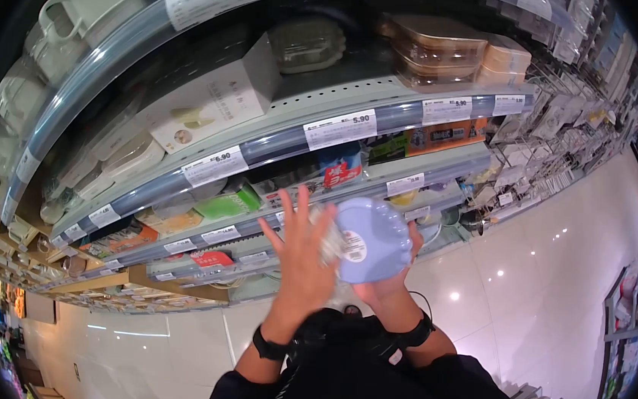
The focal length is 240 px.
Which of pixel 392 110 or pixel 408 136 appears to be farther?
pixel 408 136

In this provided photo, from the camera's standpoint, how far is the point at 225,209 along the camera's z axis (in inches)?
19.37

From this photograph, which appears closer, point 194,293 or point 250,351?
point 250,351

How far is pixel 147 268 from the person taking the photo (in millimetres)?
703

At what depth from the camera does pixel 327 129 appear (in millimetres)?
277

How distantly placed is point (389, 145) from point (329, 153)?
15.4 centimetres

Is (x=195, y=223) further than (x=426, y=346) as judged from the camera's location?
Yes

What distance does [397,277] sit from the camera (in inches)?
10.02

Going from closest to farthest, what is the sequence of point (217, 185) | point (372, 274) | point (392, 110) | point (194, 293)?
1. point (372, 274)
2. point (392, 110)
3. point (217, 185)
4. point (194, 293)

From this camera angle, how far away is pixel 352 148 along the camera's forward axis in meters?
0.40

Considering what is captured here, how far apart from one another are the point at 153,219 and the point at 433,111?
1.862 ft

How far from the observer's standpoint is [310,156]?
391 mm

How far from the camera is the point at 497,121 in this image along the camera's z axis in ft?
1.59

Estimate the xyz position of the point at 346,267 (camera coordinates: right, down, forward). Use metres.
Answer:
(0.033, 0.080, 0.269)

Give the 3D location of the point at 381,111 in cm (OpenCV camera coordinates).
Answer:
(7.8, -11.1, 27.3)

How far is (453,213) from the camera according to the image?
4.220 ft

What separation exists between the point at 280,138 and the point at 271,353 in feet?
0.96

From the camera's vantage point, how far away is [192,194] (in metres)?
0.37

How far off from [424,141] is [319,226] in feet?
1.17

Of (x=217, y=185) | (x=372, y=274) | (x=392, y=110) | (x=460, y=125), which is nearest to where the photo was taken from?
(x=372, y=274)

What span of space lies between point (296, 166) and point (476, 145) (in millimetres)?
463

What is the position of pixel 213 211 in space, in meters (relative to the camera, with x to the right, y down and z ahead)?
(-0.235, 0.024, 0.483)

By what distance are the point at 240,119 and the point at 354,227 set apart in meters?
0.20
